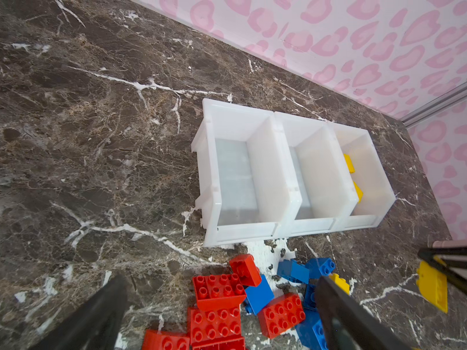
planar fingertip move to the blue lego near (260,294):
Right: 2.2 inches, down: 6.7 inches
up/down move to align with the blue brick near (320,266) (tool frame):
Down: 6.4 inches
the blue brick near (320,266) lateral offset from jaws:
Right: 6.0 inches
